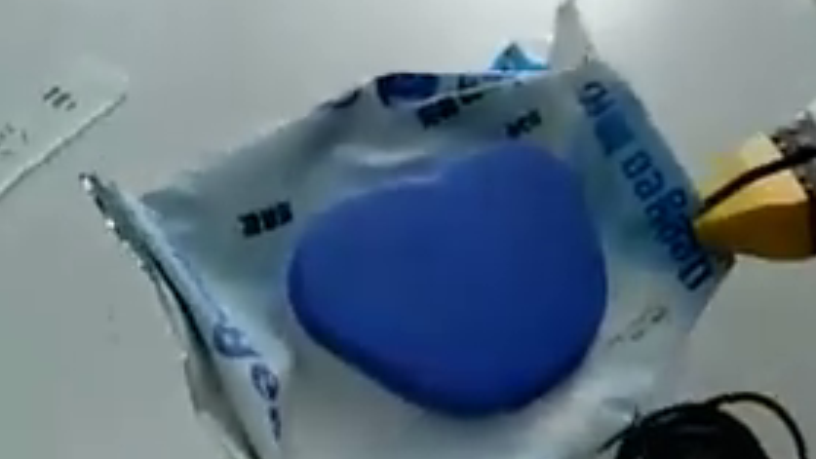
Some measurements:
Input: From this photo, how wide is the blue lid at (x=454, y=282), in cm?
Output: 6.5 centimeters
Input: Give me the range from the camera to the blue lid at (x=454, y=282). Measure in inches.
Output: 6.2 inches
